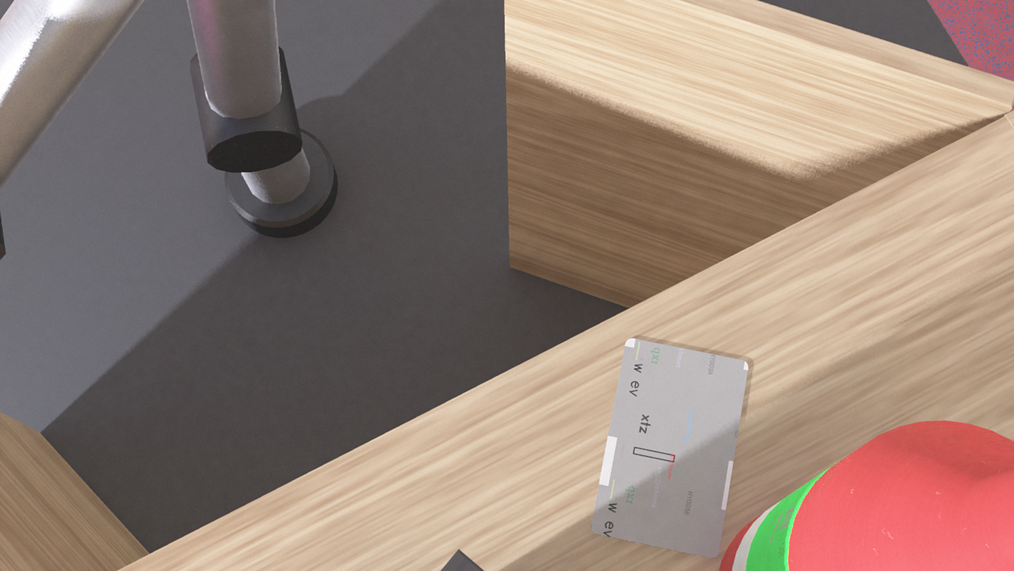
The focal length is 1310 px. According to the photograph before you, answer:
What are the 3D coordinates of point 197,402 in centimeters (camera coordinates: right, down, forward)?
(-25.7, 9.7, 108.6)

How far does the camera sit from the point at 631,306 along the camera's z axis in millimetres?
1096

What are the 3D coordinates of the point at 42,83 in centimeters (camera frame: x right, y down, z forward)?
(-25.5, -11.1, 71.8)

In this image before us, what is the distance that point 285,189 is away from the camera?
1073 mm

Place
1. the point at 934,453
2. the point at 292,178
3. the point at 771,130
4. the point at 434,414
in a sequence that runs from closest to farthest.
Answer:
1. the point at 934,453
2. the point at 434,414
3. the point at 771,130
4. the point at 292,178

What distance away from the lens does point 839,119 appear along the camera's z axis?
2.194 feet

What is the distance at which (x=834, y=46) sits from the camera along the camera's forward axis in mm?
611

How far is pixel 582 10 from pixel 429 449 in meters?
0.242

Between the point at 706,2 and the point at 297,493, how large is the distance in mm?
295

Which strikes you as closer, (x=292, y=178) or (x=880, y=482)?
(x=880, y=482)

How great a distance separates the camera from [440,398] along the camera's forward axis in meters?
1.085

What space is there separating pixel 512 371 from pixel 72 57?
32.3 centimetres

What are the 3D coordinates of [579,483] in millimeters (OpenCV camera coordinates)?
(30, 84, 553)

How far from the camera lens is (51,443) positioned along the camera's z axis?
1.077 metres

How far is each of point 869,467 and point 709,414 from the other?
8.05 inches

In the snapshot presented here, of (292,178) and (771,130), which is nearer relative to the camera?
(771,130)

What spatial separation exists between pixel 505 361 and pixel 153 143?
0.368m

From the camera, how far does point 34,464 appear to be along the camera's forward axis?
935 millimetres

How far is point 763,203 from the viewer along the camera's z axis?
2.633 ft

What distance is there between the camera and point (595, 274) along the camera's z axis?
1.050m

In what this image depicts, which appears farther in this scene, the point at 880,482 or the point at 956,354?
the point at 956,354

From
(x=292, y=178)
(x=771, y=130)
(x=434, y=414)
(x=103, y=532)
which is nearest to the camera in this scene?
(x=434, y=414)

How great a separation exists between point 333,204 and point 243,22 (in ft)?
1.095
